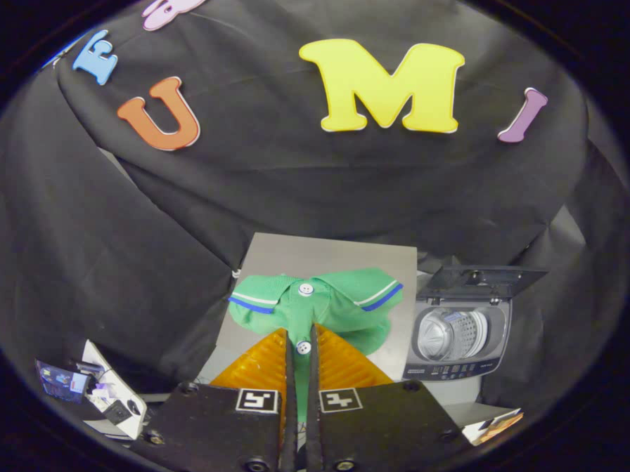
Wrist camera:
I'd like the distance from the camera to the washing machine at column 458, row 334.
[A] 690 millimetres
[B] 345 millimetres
A
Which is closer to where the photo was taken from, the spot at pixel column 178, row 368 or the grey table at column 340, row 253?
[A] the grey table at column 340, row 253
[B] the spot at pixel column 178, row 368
A
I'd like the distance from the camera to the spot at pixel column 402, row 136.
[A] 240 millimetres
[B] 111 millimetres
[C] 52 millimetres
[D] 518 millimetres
D
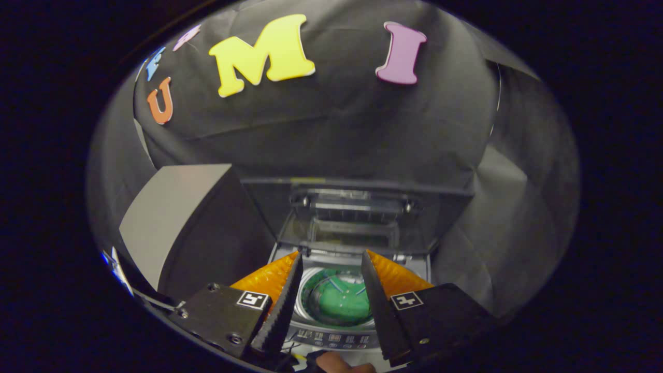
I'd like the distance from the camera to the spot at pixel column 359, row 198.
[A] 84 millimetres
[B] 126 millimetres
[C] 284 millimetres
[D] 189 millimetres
D
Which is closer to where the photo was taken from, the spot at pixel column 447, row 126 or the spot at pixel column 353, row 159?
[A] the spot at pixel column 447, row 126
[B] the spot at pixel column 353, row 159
A
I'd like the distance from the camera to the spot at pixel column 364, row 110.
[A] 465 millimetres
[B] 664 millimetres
A
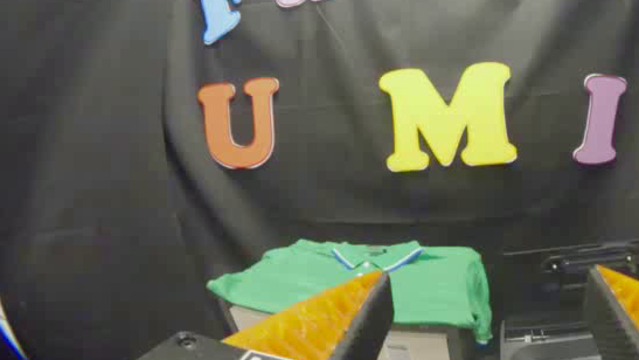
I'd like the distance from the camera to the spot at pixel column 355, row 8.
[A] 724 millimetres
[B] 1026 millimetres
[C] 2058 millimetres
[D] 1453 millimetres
B
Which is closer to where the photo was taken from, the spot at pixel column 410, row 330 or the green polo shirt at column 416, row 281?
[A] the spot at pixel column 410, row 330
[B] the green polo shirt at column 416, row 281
A
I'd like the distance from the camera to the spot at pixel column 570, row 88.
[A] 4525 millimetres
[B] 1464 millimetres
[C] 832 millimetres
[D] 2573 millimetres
C
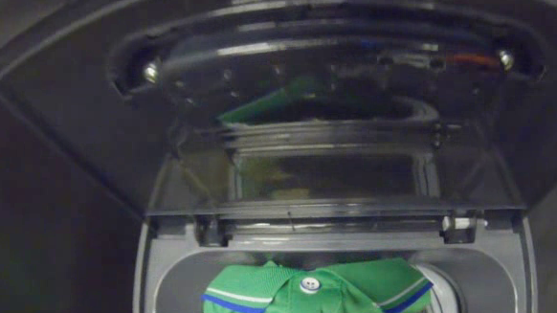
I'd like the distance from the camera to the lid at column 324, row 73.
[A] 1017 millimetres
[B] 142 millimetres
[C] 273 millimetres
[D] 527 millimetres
B
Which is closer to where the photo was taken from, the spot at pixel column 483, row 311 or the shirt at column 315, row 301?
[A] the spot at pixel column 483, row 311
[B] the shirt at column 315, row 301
B
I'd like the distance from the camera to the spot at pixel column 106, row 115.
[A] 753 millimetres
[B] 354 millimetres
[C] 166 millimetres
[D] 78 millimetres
C
